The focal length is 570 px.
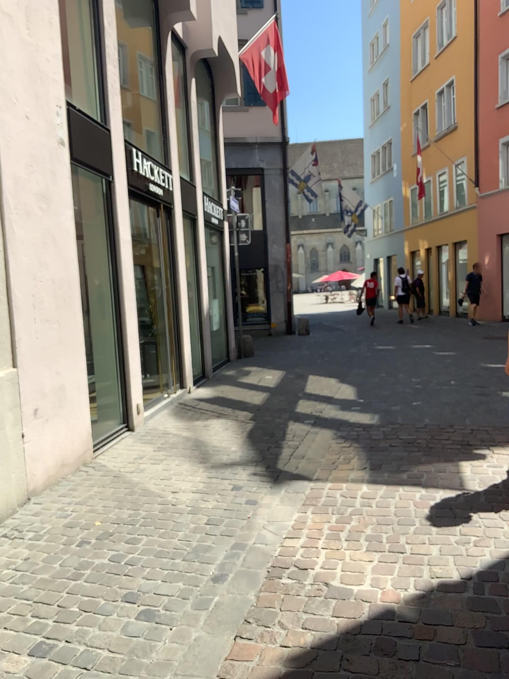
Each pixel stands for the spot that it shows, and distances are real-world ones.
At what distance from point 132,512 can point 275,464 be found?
119 centimetres

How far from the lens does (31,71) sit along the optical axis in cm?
378

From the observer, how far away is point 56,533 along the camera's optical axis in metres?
3.19

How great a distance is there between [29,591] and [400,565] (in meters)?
1.70

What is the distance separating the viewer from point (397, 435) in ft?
15.3

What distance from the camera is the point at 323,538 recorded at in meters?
2.99

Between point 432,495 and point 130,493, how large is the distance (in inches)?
76.0

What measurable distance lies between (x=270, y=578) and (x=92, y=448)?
2.61 meters

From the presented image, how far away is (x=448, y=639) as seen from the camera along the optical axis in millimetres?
2092

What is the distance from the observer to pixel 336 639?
2.14m

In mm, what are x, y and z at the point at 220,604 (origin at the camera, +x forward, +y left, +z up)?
(2455, 153, -1149)

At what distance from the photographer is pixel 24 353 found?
363 cm

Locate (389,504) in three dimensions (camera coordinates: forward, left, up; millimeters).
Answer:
(3363, -790, -980)

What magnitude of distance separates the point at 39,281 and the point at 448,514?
293cm

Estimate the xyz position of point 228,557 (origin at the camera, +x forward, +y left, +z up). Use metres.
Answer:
(2.88, 0.14, -1.11)

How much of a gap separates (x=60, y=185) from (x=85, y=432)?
73.9 inches

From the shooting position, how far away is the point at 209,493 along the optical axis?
3.75m

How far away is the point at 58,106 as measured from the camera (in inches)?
165
